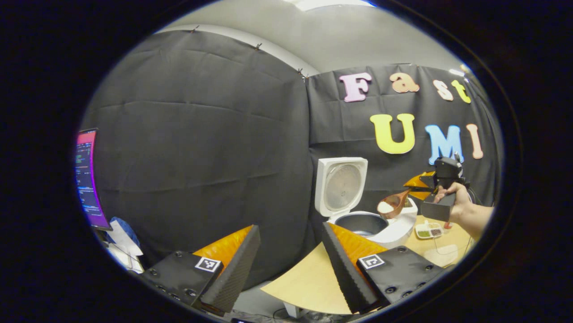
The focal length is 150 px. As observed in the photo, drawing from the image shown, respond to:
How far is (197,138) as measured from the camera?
1.791 ft

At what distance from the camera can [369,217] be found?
0.51 meters

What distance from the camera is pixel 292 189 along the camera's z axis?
1.03 m

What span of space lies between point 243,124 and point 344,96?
35.28 inches

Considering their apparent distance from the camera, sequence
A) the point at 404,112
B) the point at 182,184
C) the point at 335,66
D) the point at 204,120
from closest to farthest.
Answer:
the point at 182,184, the point at 204,120, the point at 404,112, the point at 335,66

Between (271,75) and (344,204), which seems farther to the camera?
(271,75)

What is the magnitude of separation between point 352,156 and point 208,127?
0.95 metres

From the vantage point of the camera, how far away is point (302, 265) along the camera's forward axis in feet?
1.35

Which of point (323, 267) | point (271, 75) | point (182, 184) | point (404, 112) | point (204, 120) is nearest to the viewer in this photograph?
point (323, 267)

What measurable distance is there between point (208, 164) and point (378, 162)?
103.9 centimetres

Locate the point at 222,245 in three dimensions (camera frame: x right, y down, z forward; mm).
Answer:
(-56, 79, 93)

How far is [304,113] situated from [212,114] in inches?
32.70

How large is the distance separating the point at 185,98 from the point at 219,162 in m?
0.40

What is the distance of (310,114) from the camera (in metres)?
1.24

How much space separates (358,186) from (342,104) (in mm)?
839

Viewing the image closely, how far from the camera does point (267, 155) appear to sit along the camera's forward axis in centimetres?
88.4

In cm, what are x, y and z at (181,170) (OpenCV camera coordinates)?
(-45.7, 3.6, 49.4)

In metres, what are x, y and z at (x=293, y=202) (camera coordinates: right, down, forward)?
(0.046, 0.332, 1.026)

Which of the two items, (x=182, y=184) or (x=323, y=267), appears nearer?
(x=323, y=267)

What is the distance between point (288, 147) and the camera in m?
1.03

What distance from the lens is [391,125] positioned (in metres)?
0.80

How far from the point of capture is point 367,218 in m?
0.52
